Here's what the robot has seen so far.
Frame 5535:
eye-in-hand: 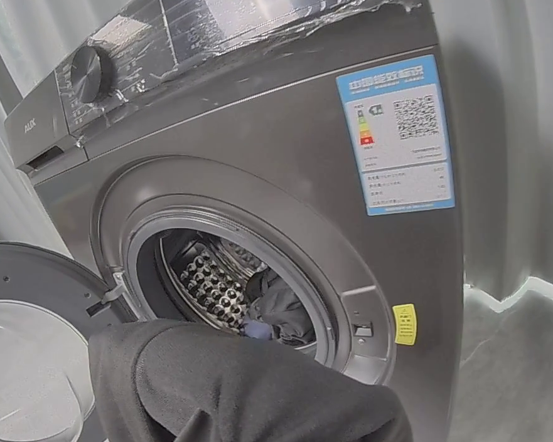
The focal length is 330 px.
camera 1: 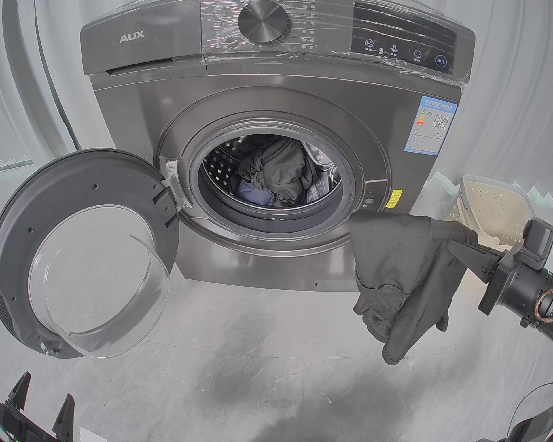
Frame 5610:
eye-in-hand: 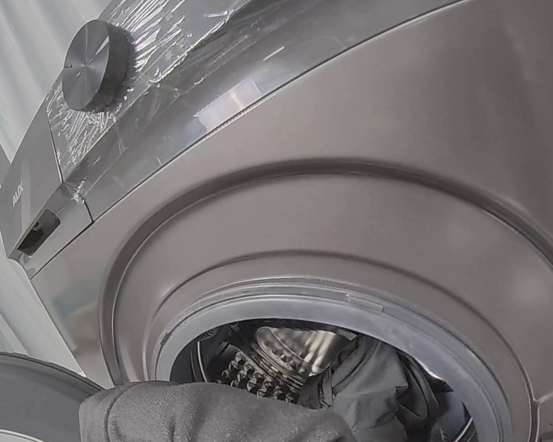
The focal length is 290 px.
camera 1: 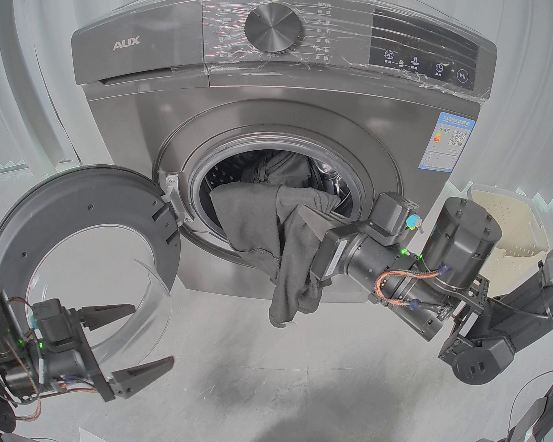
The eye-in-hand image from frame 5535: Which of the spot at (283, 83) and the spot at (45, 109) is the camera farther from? The spot at (45, 109)
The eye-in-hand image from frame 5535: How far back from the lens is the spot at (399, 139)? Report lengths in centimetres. About 22.4 centimeters
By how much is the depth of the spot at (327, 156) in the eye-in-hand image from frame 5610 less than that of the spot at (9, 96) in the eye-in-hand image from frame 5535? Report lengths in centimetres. 96.0 centimeters
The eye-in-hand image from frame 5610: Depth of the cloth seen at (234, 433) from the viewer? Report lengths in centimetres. About 6.6 centimeters
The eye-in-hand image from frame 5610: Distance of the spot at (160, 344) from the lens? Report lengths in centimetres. About 22.1 centimeters
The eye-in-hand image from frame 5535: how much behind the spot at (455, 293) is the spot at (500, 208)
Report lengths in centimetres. About 46.4 centimeters
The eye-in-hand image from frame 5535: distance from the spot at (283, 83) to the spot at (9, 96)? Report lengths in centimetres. About 152.5 centimeters
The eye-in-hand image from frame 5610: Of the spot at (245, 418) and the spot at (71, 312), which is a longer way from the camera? The spot at (71, 312)
